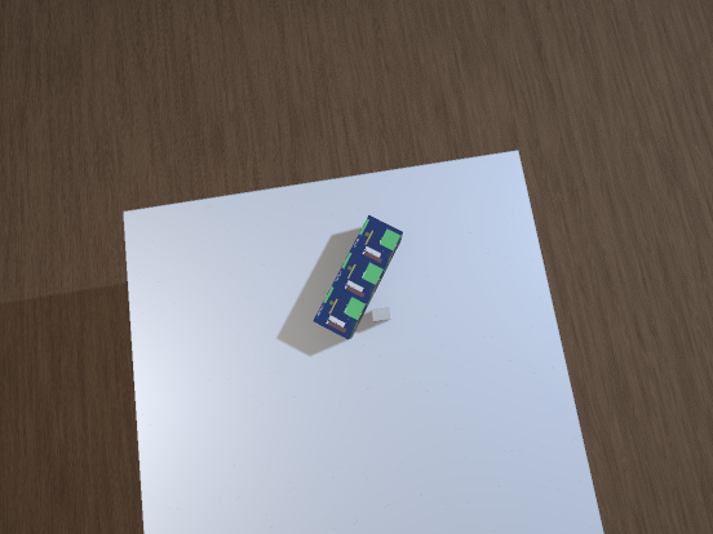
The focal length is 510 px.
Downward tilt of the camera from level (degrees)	83
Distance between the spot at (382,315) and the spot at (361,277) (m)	0.068
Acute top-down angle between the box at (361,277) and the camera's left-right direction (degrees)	63
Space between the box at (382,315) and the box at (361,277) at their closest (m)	0.010
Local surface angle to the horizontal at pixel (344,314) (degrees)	0
